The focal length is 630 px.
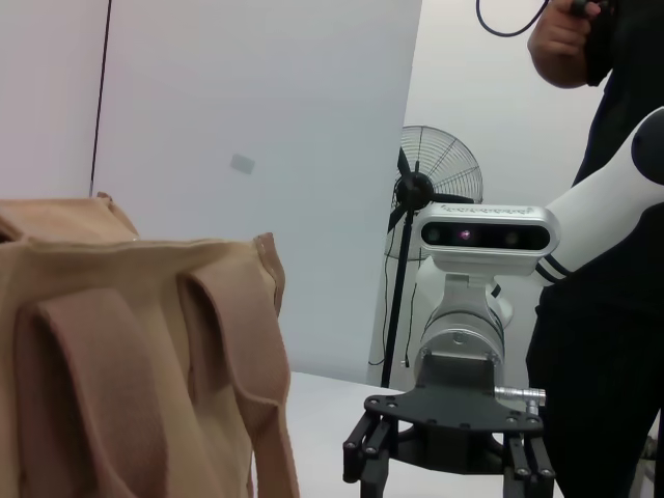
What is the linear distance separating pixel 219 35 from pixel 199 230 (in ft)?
0.867

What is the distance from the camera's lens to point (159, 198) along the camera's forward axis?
89.2 cm

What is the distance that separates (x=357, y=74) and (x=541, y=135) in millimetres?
1910

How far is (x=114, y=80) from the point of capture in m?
0.870

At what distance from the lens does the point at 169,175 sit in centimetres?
88.5

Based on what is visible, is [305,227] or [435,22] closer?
[305,227]

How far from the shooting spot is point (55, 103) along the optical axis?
77.5 cm

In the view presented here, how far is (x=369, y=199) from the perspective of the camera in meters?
0.855

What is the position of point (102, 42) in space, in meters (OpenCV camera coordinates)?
(-0.297, -0.280, 0.851)

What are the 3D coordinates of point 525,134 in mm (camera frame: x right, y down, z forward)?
(801, -470, 2543)

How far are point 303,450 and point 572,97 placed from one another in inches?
88.68

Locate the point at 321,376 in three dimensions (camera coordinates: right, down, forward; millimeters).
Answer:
(-6, 177, 900)

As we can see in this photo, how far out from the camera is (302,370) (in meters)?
0.905

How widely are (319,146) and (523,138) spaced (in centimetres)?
190.2

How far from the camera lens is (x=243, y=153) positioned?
867 millimetres

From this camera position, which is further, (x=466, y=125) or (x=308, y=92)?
(x=466, y=125)

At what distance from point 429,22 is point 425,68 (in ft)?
0.583

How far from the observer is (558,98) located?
98.68 inches

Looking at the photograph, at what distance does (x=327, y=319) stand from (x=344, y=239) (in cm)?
11.7

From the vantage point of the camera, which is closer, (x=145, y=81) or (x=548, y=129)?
(x=145, y=81)

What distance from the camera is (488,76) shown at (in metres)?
2.526
